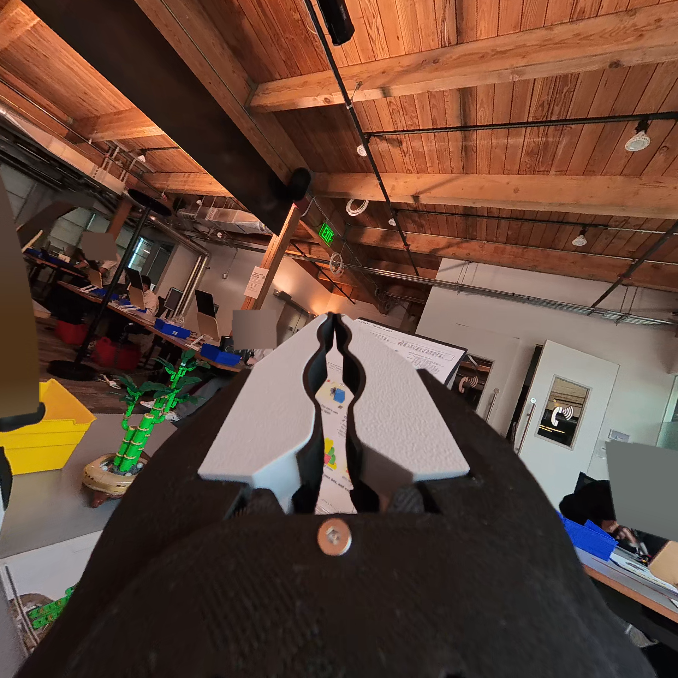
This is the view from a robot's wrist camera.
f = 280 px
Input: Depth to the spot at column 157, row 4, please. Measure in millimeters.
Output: 2175
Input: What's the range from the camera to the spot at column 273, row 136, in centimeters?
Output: 333.6
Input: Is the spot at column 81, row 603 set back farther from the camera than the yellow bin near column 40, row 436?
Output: no
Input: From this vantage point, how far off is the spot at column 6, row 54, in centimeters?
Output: 404.2
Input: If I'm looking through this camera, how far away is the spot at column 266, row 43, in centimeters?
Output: 250.5
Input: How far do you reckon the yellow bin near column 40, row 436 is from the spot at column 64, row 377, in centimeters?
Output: 304.9
